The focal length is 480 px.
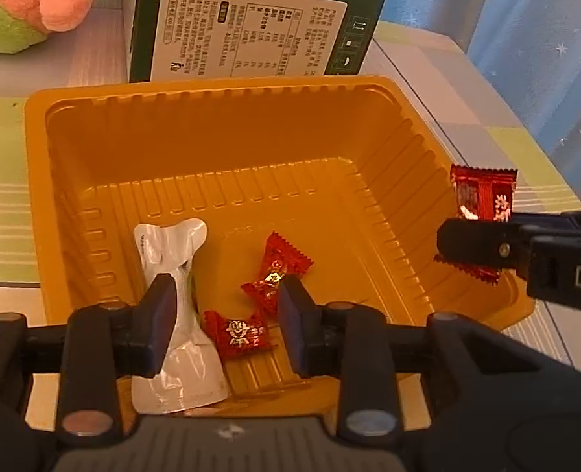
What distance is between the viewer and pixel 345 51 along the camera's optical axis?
399 millimetres

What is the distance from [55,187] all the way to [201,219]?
9.1 cm

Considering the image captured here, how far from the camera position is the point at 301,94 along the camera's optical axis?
1.089 ft

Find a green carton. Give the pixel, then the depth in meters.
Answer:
[255, 29], 0.357 meters

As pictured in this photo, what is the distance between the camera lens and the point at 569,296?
5.21 inches

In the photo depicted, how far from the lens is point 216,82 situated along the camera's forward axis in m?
0.30

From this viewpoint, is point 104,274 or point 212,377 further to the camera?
point 104,274

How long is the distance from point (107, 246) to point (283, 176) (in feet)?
0.47

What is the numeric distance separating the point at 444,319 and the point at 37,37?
41.0 centimetres

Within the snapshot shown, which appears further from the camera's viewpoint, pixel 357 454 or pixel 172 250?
pixel 172 250

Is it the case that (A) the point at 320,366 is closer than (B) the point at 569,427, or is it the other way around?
(B) the point at 569,427

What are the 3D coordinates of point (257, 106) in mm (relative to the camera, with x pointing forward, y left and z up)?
(320, 22, 88)

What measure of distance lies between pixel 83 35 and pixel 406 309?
0.38 metres

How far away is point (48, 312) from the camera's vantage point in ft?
0.61

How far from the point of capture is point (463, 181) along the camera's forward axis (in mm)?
216

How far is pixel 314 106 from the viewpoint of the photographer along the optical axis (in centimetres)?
34.4

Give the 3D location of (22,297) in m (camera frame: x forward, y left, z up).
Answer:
(0.248, 0.152, -0.040)

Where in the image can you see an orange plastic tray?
(216,120)

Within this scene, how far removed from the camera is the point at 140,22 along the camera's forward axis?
32.2 centimetres

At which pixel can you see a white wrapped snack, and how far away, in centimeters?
(185, 364), 23.3 centimeters
